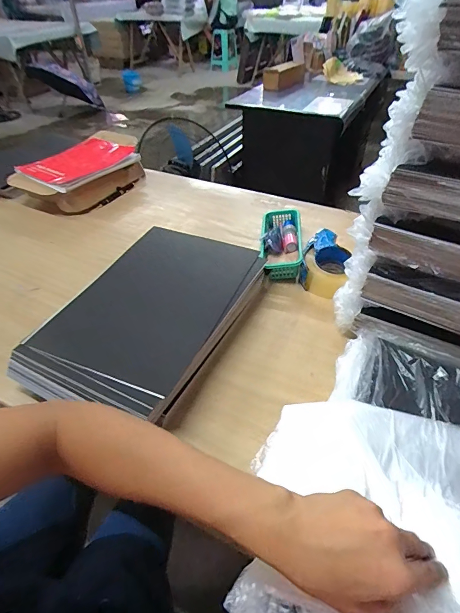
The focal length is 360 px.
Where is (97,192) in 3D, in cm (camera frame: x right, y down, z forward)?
(-40.1, -34.5, 108.7)

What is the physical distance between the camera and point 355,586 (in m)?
0.241

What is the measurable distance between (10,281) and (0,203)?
0.480 metres

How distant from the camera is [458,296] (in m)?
0.496

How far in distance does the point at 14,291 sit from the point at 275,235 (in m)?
0.604

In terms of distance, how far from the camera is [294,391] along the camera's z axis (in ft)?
1.888

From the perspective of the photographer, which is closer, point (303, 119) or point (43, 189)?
point (43, 189)

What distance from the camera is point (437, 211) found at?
43.7 centimetres

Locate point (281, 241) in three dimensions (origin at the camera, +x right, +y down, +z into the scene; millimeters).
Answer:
(119, -152, 834)

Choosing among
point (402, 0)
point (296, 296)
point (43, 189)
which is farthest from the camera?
point (43, 189)

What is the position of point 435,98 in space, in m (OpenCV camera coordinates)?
(0.213, -0.216, 0.371)

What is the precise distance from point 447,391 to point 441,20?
0.397m

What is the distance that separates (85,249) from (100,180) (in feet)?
0.926

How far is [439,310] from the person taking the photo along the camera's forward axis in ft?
1.702

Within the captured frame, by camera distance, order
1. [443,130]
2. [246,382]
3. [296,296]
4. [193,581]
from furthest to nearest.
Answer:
[193,581] → [296,296] → [246,382] → [443,130]

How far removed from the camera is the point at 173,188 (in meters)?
1.158

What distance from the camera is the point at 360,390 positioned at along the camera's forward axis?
0.459m

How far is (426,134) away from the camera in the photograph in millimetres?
397

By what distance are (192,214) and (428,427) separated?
2.637 feet

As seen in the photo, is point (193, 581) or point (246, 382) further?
point (193, 581)

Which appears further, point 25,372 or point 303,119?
point 303,119

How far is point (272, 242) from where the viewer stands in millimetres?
823

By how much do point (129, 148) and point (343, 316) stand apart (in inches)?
39.42
